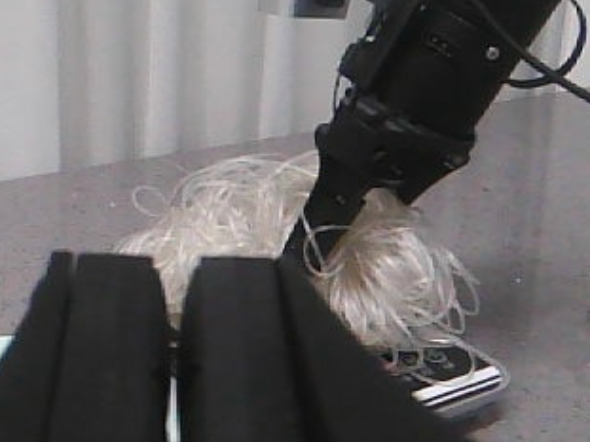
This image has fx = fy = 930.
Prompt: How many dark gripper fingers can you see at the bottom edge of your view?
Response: Two

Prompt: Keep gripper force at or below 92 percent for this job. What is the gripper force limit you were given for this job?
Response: The gripper force limit is 92 percent.

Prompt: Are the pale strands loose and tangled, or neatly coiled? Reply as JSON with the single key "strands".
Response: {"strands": "loose and tangled"}

Prompt: Depth of pixel x=494, y=313 from the viewer, in metres?
Response: 0.597

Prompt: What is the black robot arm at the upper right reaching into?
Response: A pile of pale strands

